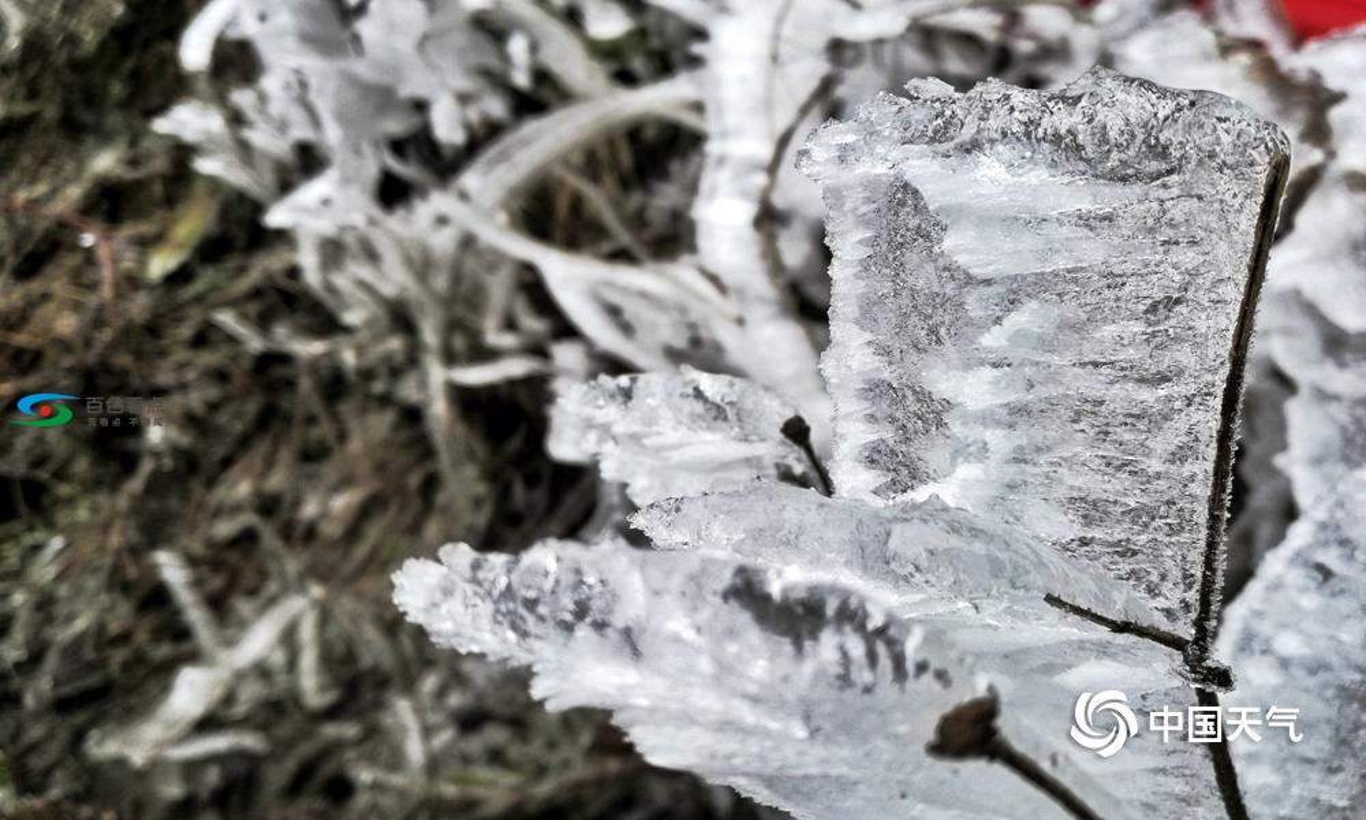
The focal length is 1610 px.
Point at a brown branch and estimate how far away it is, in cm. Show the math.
Pixel: (1119, 625)
Endpoints: (1044, 599), (1189, 647)
Span in the image = √((1189 - 1044)² + (647 - 599)²) = 153 px
True span ≈ 2.1 cm
Distance from the camera = focal length × true span / span in the image = 1610 × 2.1 / 153 = 22.1 cm
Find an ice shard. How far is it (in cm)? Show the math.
Pixel: (1051, 312)
Endpoints: (977, 86), (1161, 627)
Span in the image = √((1161 - 977)² + (627 - 86)²) = 571 px
True span ≈ 8.0 cm
Distance from the camera = focal length × true span / span in the image = 1610 × 8.0 / 571 = 22.6 cm
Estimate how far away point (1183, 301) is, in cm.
22.4
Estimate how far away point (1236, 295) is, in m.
0.223
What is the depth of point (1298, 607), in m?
0.282
